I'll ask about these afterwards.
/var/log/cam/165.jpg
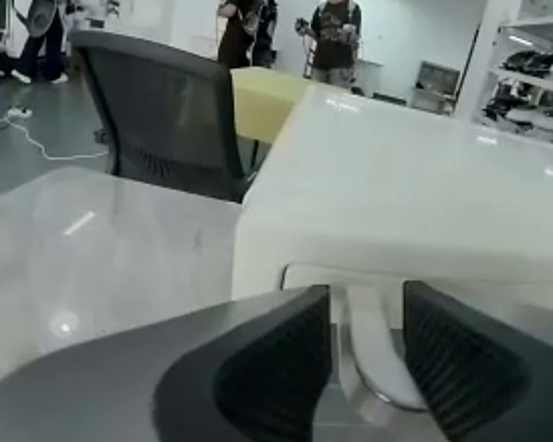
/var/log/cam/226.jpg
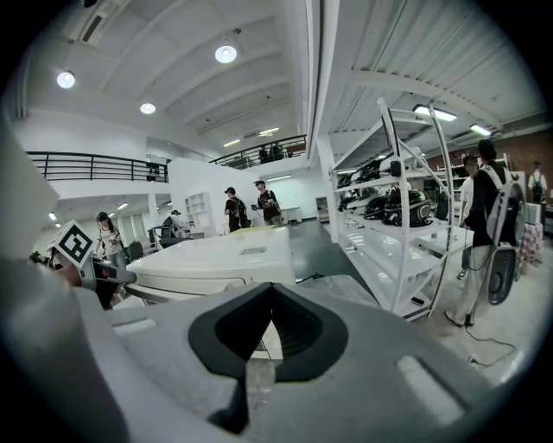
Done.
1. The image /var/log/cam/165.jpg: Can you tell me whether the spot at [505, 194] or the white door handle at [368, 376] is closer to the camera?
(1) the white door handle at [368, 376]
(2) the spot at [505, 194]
(1)
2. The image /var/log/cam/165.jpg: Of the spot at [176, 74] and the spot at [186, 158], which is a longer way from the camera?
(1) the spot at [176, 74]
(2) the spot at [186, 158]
(2)
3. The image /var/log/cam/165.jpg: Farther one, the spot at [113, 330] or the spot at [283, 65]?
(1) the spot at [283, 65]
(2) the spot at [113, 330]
(1)
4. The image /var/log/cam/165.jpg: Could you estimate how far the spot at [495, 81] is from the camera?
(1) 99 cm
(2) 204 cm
(2)
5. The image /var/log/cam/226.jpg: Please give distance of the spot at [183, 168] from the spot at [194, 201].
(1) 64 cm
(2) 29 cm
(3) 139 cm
(3)
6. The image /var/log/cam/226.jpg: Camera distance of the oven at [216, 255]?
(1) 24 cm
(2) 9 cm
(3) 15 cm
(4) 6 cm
(1)
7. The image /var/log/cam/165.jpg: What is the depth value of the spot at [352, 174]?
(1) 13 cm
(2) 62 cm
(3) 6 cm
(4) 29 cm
(1)
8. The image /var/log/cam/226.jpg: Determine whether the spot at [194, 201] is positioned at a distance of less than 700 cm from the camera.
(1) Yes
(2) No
(1)
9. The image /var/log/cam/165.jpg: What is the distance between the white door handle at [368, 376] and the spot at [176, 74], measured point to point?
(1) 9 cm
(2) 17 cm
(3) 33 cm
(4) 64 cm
(4)
